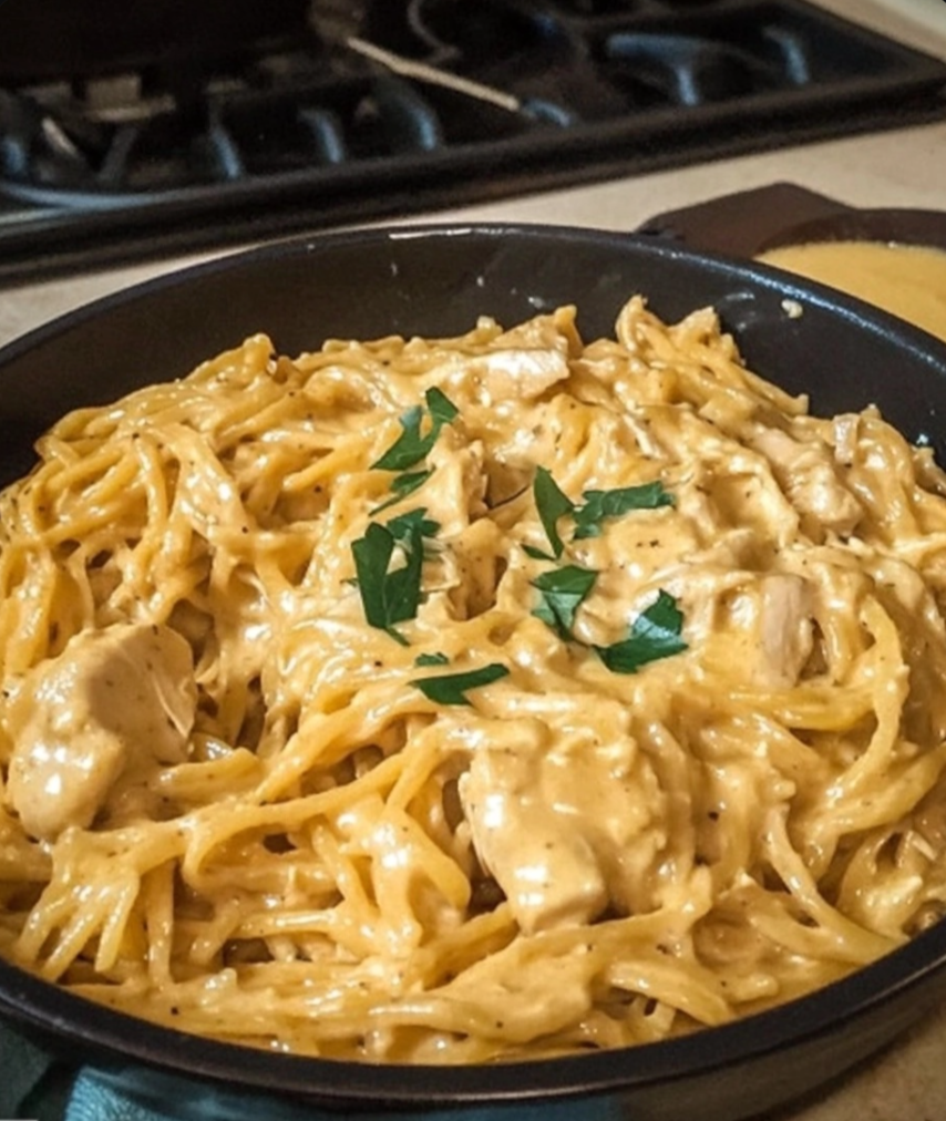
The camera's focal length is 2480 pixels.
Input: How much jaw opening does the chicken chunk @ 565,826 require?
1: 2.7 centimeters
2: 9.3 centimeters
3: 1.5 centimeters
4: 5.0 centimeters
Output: 4
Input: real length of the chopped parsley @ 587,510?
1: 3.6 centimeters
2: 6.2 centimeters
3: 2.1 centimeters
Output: 1
